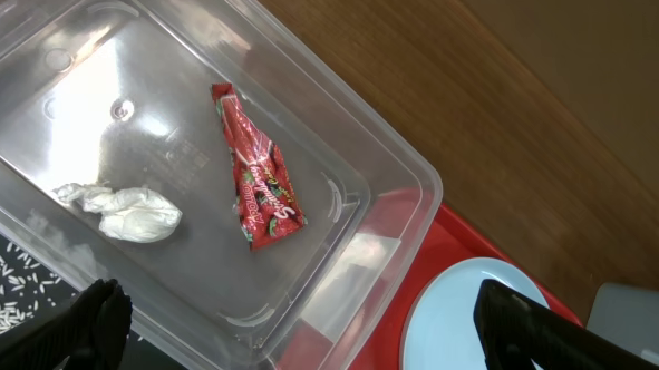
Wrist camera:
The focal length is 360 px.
How far past the fingertips, in the pointing direction, is the red wrapper at (271, 214)? Report lengths in mm.

Around 180 mm.

Determine the left-right offset of the red wrapper at (271, 214) from the fingertips. Report lengths in mm.

Left by 26 mm.

If the hand keeps moving straight where it points, how far until the fingertips are level with the white tissue at (139, 215)? Report lengths in mm.

Around 137 mm.

Is the white tissue at (139, 215) found on the right side of the jaws from the camera's view?

No.

